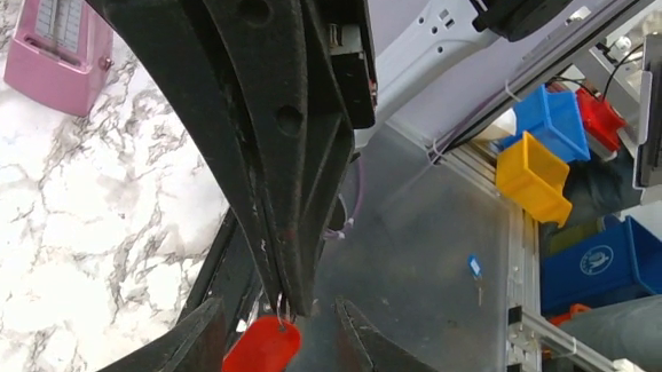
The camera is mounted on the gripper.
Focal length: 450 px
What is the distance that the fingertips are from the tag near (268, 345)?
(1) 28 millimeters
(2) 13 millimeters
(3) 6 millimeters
(1) 28 millimeters

